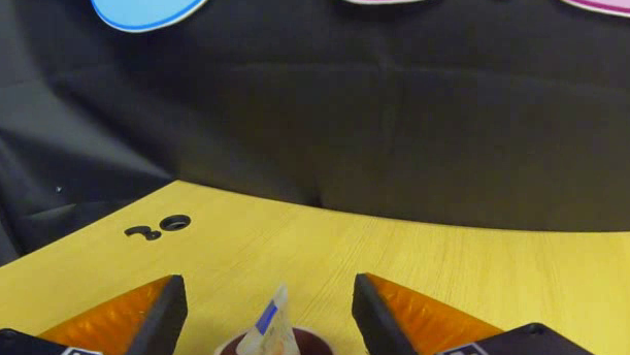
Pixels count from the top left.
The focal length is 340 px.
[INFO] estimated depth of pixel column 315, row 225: 19 in
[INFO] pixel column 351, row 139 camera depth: 16 in
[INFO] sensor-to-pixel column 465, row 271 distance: 14 in
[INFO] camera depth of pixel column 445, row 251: 16 in
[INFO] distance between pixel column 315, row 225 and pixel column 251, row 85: 10 in
